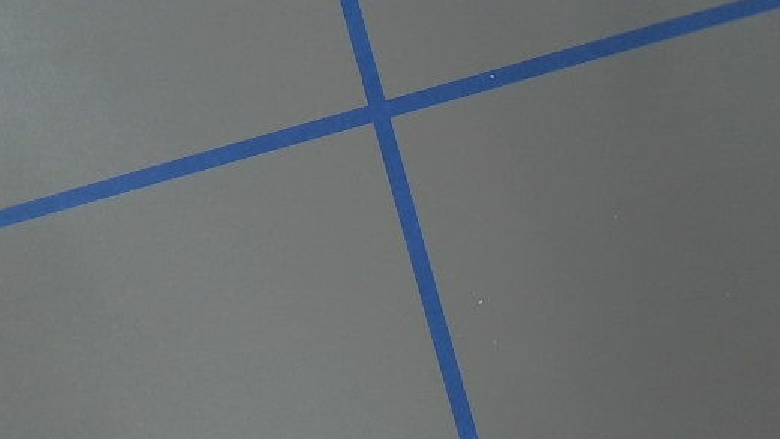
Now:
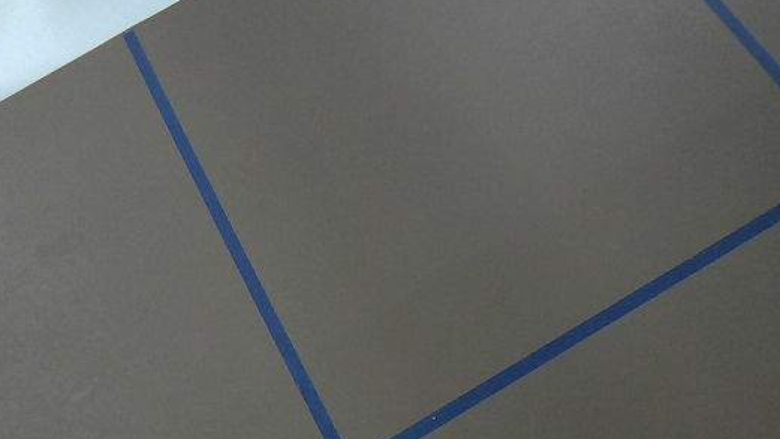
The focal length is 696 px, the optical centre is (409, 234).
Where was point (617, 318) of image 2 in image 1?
[737, 18]
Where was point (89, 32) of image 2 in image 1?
out of view
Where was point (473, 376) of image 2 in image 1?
[550, 41]
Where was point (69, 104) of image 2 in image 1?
out of view
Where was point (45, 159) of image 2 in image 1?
out of view
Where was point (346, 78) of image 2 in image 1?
out of view
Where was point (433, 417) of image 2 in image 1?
[490, 75]
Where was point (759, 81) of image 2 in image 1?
out of view
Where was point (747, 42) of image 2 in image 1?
out of view
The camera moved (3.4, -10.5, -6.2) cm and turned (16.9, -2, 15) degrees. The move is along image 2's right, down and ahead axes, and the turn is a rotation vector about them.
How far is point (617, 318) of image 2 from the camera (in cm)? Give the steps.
In image 1: (737, 18)
Lens distortion: small
Corrected for the turn = (737, 18) rotated by (-16.9, 2, -15) degrees = (707, 150)
Disparity in y = 150 - 318 = -168 px
Pixels from centre = 150 - 234 = -84 px
Depth = (focal length · move down - pixels from centre · move ahead) / disparity = (696 · (-10.5) - (-84) · (-6.2)) / (-168) = (-7308 - 520.8) / (-168) = -7828.8 / (-168) = 46.6 cm
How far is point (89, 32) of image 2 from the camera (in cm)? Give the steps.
In image 1: out of view, so can't triangulate
Depth by eye ≈ 69.3 cm
